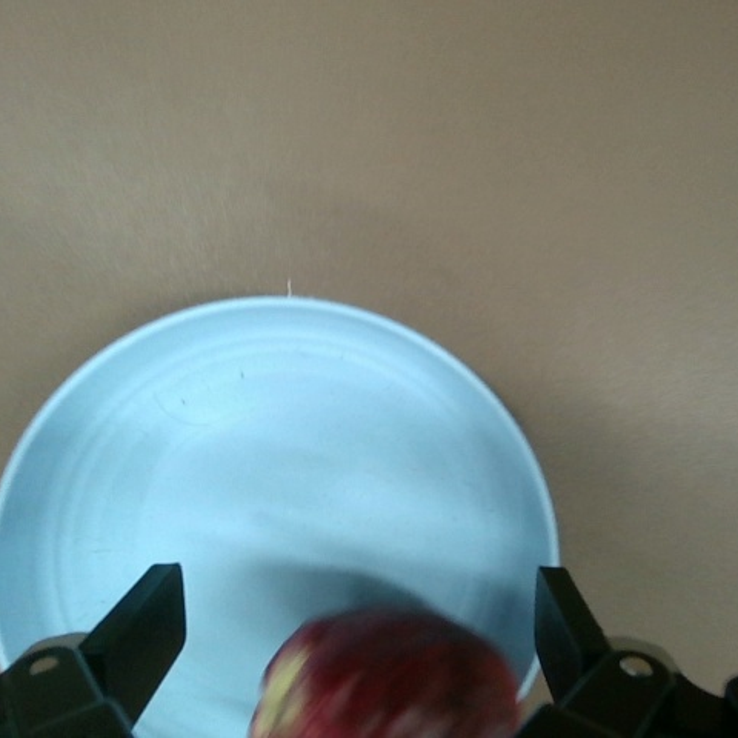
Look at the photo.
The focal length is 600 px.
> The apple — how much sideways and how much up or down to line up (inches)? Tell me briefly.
0.3 inches to the right and 1.2 inches down should do it.
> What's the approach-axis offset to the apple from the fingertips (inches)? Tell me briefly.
0.5 inches more.
